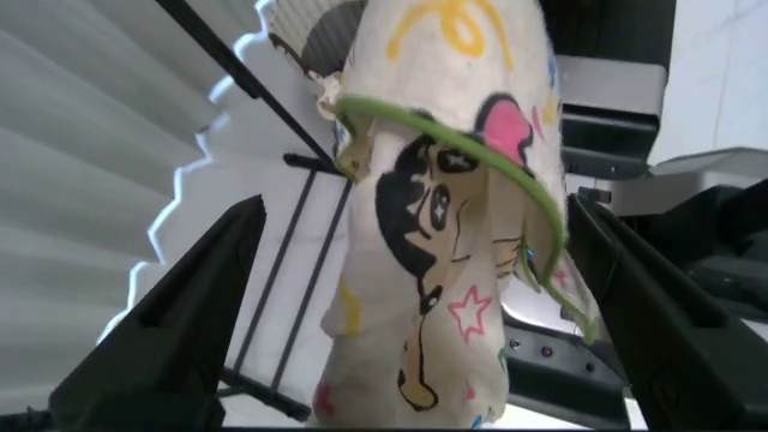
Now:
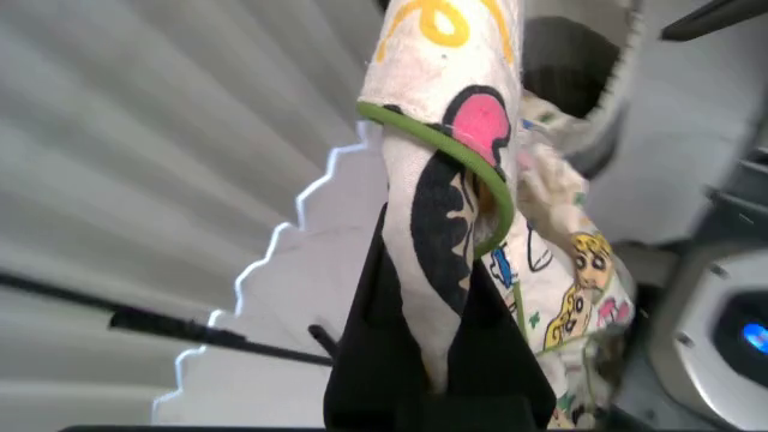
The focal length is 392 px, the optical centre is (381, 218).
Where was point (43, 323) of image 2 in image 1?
out of view
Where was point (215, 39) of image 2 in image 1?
out of view
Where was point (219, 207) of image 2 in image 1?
[45, 267]
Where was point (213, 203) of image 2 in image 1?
[35, 265]
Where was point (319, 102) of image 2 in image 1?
[142, 122]
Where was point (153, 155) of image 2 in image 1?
out of view
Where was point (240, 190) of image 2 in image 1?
[69, 241]
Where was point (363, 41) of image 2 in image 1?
[175, 48]
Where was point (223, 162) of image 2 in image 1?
[35, 215]
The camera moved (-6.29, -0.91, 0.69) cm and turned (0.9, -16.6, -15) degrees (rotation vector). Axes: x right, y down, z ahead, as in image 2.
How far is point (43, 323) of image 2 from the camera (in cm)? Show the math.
Same point in image 1: out of view, so can't triangulate
Depth ≈ 110.3 cm
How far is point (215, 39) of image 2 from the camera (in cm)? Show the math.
Same point in image 1: out of view, so can't triangulate
Depth ≈ 108.9 cm
